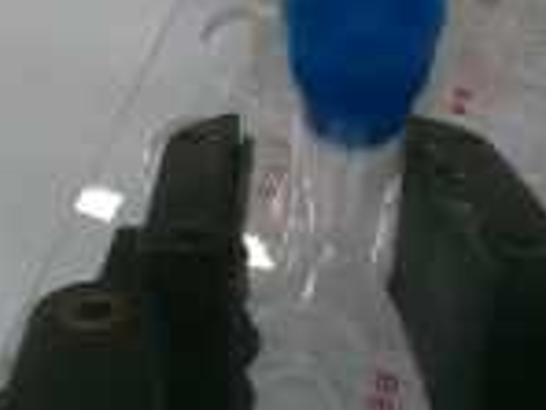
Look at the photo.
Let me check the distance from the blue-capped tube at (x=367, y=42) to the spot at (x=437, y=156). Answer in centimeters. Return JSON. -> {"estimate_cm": 2.8}
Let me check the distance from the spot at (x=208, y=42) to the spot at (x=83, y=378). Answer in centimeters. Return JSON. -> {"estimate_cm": 16.6}
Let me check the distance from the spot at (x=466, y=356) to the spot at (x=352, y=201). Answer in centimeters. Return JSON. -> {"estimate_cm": 2.2}
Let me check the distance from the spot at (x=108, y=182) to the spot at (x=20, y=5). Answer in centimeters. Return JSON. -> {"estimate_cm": 6.6}
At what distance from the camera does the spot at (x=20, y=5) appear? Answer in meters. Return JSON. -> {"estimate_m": 0.224}
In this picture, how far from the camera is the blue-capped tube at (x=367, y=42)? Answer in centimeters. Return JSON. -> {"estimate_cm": 6.8}
